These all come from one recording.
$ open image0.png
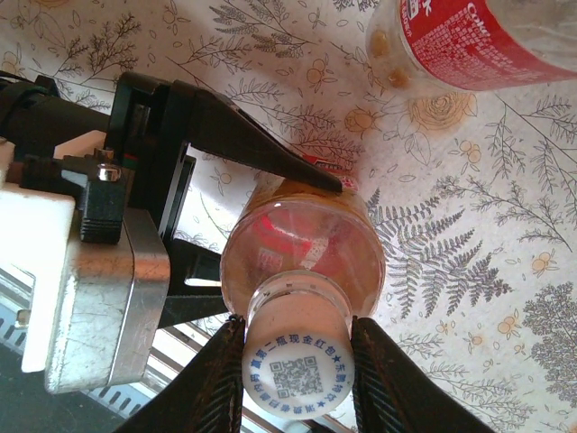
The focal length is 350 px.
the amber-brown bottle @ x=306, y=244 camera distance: 14 centimetres
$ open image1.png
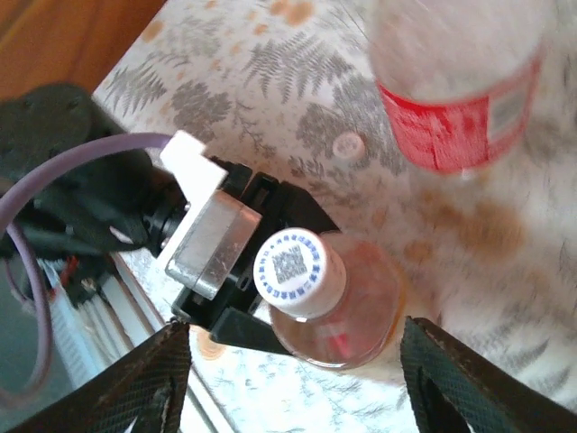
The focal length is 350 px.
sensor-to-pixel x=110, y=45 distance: 65 centimetres
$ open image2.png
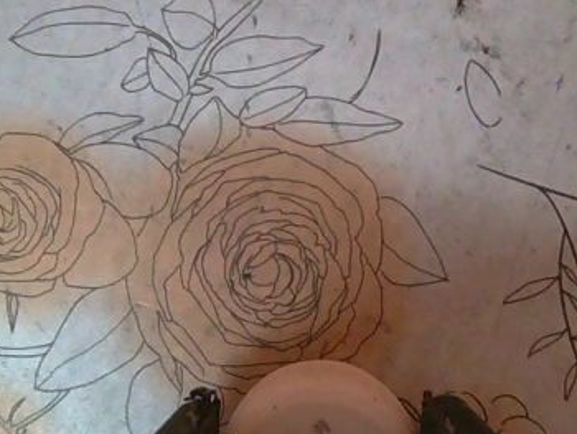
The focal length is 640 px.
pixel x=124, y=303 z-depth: 10 centimetres
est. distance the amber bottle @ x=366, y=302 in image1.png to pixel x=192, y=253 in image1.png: 7 centimetres
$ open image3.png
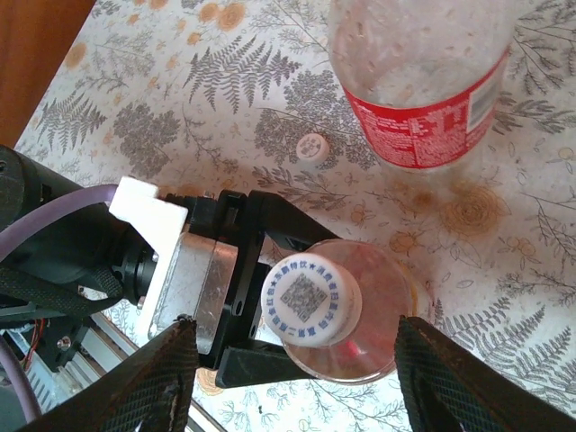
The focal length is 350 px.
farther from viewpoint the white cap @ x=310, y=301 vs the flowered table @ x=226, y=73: the flowered table
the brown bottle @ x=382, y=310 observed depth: 14 centimetres
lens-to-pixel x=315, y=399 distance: 28 centimetres
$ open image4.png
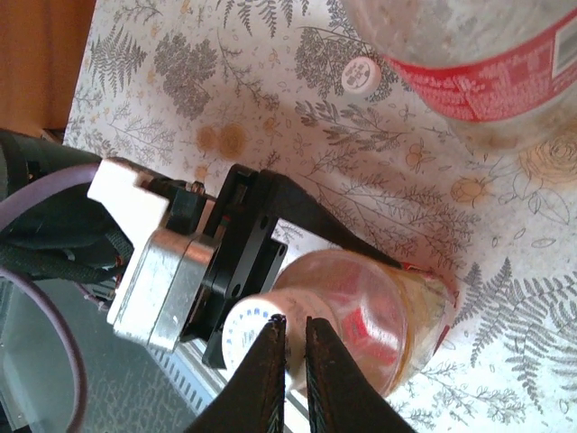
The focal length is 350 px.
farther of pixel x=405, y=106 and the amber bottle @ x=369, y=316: pixel x=405, y=106
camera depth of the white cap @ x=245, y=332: 10 centimetres
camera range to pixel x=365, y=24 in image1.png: 40 centimetres
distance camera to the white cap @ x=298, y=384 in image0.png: 9 centimetres
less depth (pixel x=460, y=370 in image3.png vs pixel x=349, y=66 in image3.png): pixel x=460, y=370 in image3.png
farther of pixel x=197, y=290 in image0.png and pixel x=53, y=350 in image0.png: pixel x=197, y=290 in image0.png
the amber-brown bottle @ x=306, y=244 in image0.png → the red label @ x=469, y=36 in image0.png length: 9 centimetres
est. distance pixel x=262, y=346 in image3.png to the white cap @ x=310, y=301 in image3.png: 9 centimetres
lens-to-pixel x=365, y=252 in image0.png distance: 14 centimetres
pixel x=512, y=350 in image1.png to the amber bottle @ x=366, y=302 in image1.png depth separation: 9 centimetres
